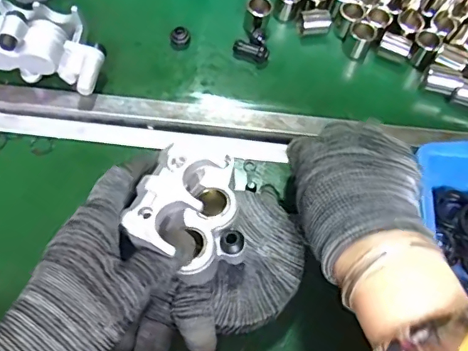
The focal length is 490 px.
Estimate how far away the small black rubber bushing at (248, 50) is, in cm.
45.7
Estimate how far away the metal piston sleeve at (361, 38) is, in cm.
46.9
